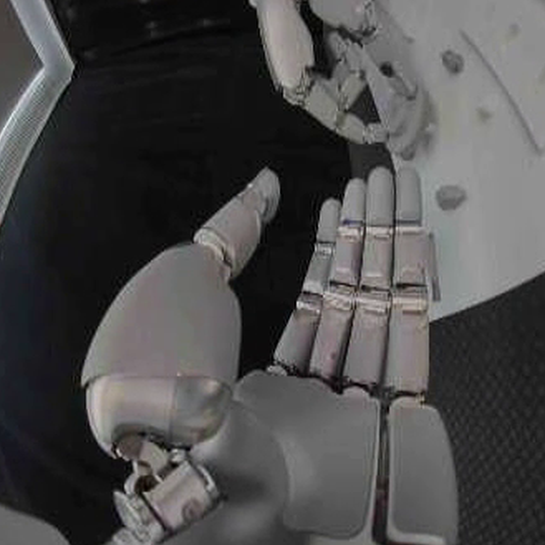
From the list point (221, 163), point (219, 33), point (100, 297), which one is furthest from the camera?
point (219, 33)

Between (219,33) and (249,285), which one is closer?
(249,285)

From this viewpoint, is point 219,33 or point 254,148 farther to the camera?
point 219,33

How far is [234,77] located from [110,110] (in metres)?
0.722

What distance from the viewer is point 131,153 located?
0.802 m

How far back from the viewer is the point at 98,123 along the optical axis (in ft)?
2.888

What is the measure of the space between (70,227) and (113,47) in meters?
1.286

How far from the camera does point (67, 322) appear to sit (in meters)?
0.581

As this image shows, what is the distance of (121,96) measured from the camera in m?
0.941

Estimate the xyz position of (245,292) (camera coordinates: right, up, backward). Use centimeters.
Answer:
(-7.7, -4.6, -65.2)

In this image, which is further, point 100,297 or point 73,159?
point 73,159

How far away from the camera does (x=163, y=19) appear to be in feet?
3.212

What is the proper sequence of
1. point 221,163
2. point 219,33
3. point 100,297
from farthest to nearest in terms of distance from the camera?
point 219,33 > point 221,163 > point 100,297

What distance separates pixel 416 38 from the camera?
0.531ft

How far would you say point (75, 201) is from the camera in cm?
72.8

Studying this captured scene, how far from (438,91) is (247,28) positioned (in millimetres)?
1475

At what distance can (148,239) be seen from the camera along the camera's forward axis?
0.682 metres

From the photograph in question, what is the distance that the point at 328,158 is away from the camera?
0.804 m

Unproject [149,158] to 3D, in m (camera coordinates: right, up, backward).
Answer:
(-0.504, 0.370, -0.788)

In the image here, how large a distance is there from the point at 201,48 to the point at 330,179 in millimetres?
1072

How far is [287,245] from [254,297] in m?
0.167

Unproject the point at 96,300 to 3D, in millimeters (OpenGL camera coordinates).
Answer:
(-581, -89, -610)

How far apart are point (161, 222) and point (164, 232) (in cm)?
3.7
